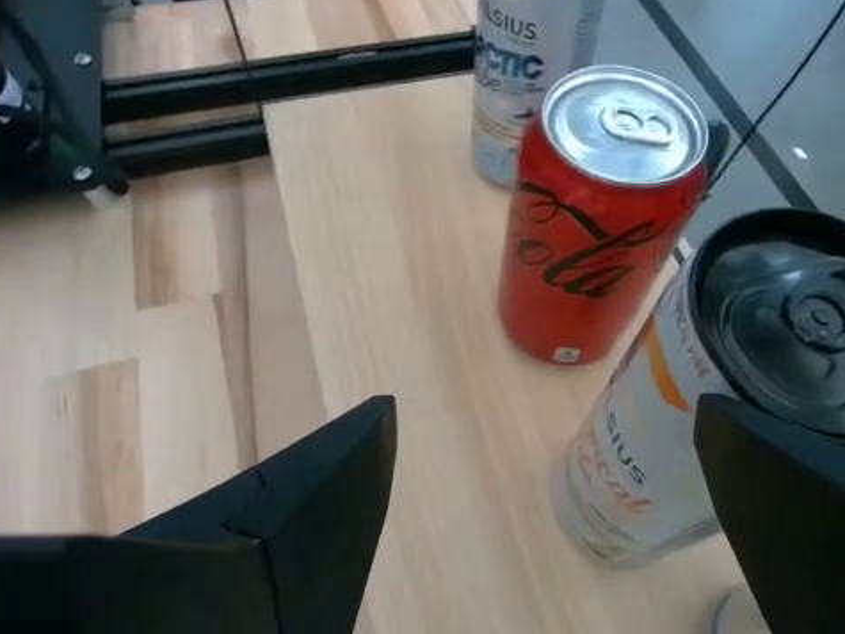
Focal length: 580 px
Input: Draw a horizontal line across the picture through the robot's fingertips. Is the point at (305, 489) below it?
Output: yes
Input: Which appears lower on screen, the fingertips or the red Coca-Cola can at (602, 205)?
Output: the fingertips
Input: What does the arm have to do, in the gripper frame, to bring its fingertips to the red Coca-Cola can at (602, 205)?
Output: right 2.2 centimeters, up 2.5 centimeters, forward 8.3 centimeters
